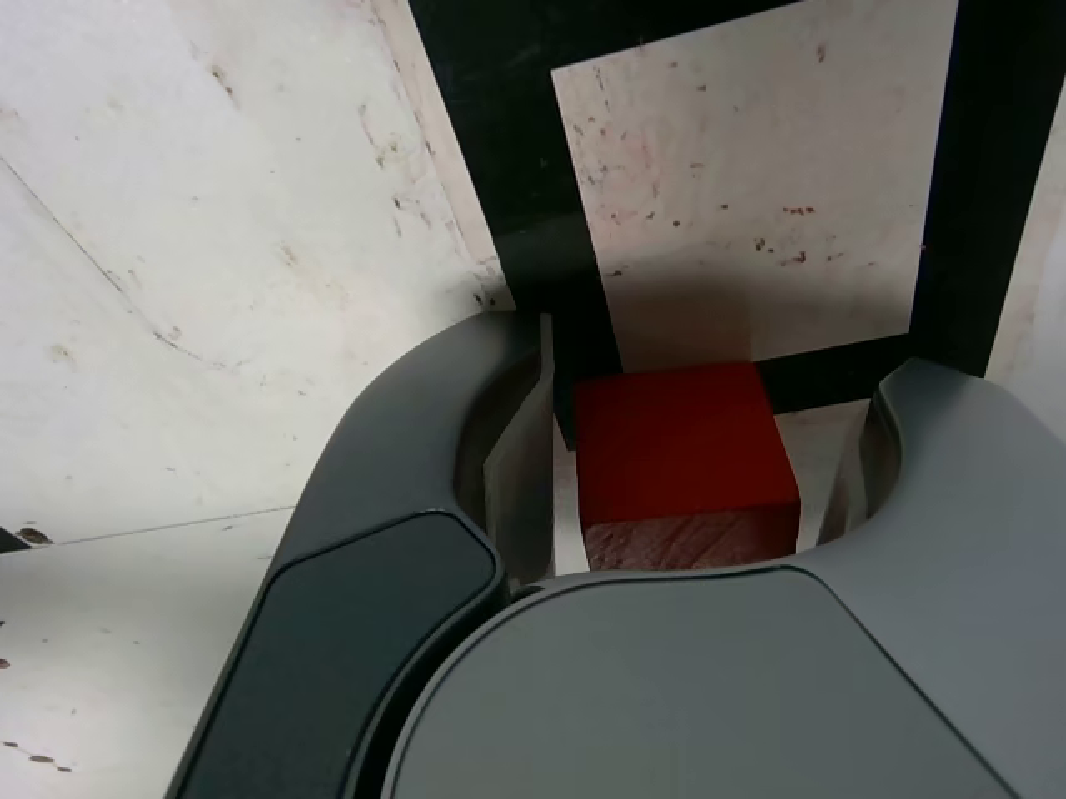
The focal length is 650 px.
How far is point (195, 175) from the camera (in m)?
0.115
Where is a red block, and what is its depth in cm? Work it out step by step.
Pixel: (687, 483)
Edge pixels: (578, 477), (786, 459)
Size in the image = sqrt((786 - 578)**2 + (477 - 459)**2) = 209 px
True size ~ 3.8 cm
Distance from the camera = focal length * true size / size in the image = 650 * 3.8 / 209 = 11.8 cm
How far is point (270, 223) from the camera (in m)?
0.122
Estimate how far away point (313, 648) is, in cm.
6.4
